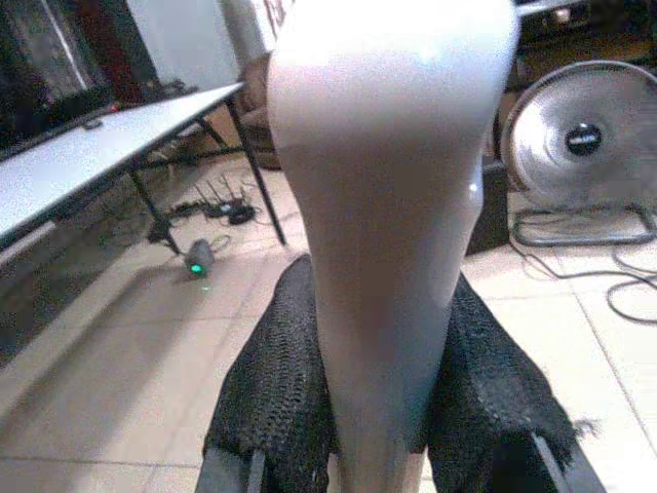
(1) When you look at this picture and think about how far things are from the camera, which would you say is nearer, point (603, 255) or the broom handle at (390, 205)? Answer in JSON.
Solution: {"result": "broom handle at (390, 205)"}
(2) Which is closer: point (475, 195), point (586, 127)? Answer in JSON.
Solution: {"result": "point (475, 195)"}
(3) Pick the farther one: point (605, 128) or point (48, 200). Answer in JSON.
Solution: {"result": "point (605, 128)"}
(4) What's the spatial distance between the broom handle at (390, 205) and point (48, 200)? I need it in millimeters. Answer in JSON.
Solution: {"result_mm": 843}
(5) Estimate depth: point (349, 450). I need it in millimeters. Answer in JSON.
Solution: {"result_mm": 68}
